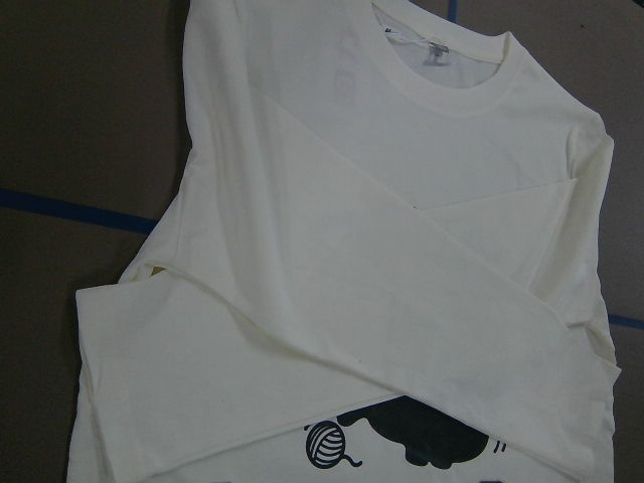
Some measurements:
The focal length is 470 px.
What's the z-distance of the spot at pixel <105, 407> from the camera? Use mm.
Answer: 269 mm.
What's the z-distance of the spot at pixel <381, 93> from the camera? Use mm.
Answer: 387 mm.
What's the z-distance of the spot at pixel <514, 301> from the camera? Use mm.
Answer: 426 mm.
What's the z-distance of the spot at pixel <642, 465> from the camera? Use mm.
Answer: 493 mm.
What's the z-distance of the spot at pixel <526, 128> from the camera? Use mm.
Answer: 467 mm.
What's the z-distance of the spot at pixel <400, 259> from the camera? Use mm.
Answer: 377 mm.
